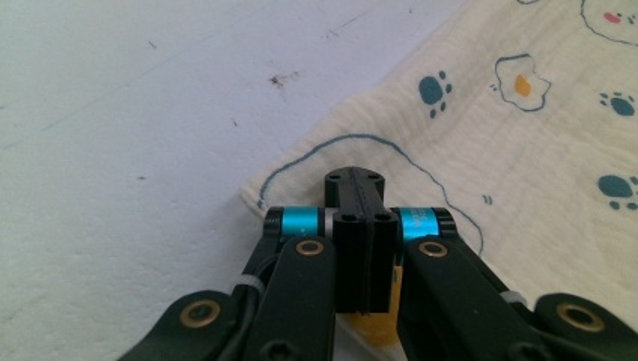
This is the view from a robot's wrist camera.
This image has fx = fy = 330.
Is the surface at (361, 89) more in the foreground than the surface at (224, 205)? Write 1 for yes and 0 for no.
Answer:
0
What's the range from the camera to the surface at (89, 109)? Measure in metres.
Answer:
0.125 metres.
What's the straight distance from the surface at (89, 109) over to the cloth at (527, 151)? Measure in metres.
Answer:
0.177 metres.
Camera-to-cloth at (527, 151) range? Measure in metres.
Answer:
0.136 metres.
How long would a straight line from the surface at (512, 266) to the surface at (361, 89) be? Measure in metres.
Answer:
0.090 metres.
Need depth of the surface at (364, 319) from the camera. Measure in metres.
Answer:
0.082 metres.
